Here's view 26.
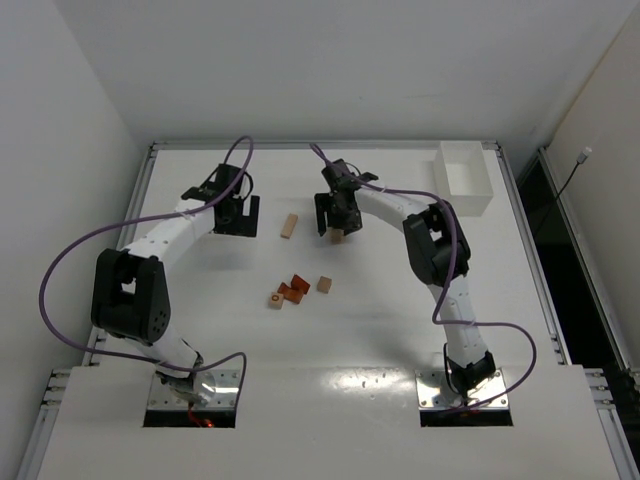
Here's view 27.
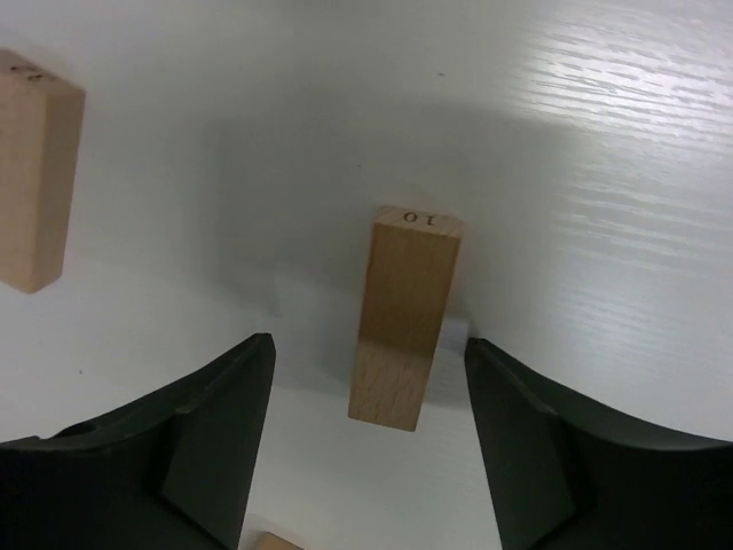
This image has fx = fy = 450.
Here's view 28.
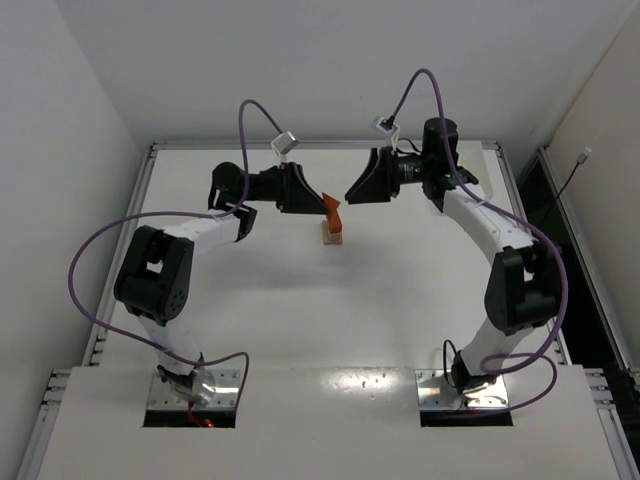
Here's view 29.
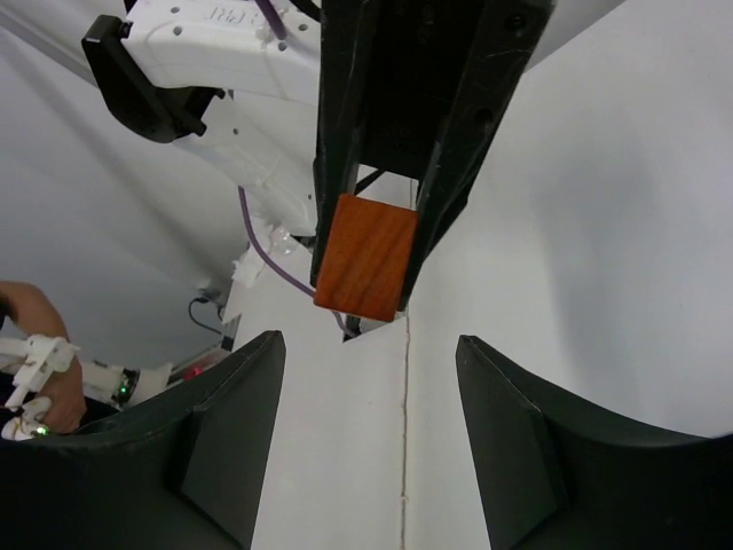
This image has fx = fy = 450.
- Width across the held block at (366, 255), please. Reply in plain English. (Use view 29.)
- The held block at (366, 255): about 3.1 centimetres.
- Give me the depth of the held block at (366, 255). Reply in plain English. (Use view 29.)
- Looks like 16.5 centimetres.
